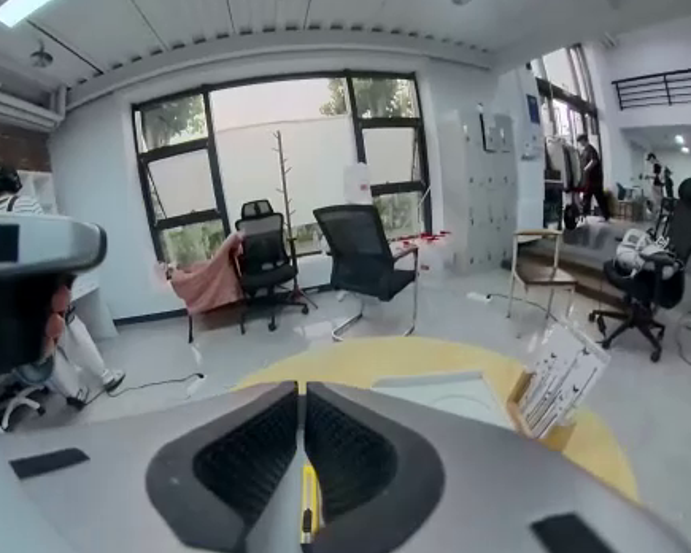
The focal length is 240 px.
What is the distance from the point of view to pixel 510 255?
2.909m

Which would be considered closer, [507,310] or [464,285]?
[507,310]

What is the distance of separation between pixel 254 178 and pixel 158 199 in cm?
125.1

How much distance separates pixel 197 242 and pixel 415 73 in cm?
361.7

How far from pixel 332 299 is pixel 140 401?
1.968m

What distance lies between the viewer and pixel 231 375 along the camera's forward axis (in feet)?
4.855

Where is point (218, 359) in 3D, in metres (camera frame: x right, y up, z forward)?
(-0.963, -0.664, 1.643)

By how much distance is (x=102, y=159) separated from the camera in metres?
1.709

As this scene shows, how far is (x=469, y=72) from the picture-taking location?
101.82 inches

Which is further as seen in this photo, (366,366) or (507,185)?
(507,185)

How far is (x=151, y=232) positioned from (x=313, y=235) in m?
2.056

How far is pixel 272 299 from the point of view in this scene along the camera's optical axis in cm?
234.8

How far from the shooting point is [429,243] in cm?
255.4

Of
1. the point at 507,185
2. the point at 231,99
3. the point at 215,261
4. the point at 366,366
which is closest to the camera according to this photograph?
the point at 366,366

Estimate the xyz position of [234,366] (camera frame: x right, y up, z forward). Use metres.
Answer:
(-0.792, -0.671, 1.578)

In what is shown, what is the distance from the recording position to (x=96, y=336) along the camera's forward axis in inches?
71.41

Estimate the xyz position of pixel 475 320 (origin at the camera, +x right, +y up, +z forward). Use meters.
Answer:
(1.072, -0.356, 1.912)

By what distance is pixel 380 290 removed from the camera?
1485 mm

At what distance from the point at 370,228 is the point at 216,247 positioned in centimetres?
214.0

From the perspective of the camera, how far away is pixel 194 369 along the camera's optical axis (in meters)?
1.521

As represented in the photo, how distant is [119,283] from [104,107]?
2.187 metres

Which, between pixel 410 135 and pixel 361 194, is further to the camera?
pixel 410 135

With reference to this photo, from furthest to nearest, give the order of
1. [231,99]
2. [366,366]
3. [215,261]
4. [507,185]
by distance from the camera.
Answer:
1. [507,185]
2. [231,99]
3. [215,261]
4. [366,366]
